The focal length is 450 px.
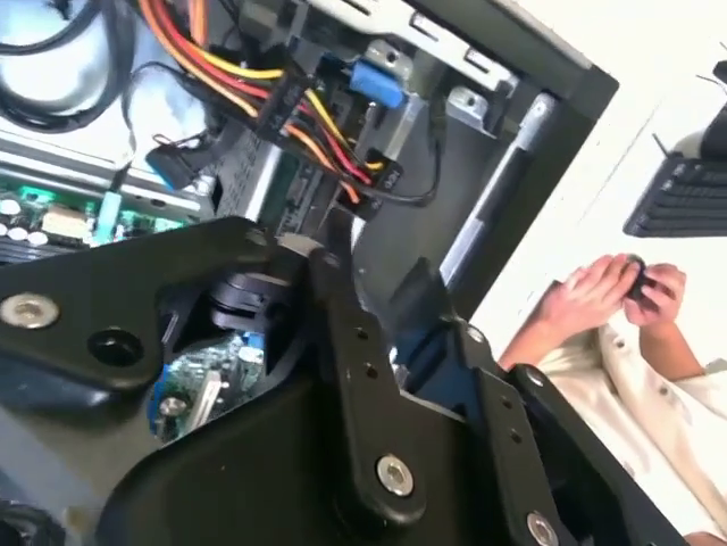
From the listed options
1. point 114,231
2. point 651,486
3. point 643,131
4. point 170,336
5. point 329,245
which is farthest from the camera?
point 651,486

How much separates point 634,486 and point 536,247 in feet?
1.345

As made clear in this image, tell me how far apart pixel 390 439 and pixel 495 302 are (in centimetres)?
44.9

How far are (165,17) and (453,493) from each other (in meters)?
0.136

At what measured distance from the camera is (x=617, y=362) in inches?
30.79

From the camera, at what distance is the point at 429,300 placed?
13.3 cm

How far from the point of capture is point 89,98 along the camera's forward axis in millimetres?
249

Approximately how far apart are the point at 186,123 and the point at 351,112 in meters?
0.163

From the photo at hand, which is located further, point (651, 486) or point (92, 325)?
point (651, 486)

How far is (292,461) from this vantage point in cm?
6.7

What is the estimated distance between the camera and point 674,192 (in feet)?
2.037

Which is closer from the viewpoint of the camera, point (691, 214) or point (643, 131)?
point (643, 131)

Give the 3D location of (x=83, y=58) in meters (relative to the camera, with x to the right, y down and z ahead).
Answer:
(-0.151, -0.115, 0.239)

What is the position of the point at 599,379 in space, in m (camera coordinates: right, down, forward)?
(0.422, 0.191, 0.795)

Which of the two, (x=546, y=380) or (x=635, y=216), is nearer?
(x=546, y=380)

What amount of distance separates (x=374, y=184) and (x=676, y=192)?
2.101 feet

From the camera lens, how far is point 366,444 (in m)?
0.066

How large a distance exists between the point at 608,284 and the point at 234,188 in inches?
25.93

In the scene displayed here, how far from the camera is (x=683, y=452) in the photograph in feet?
2.166

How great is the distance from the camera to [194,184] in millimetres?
229

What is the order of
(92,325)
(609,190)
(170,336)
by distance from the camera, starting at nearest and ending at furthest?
(92,325) → (170,336) → (609,190)

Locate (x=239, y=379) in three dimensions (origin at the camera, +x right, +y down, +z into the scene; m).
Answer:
(-0.106, 0.091, 0.383)

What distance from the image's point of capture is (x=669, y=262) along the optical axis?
76.0 centimetres
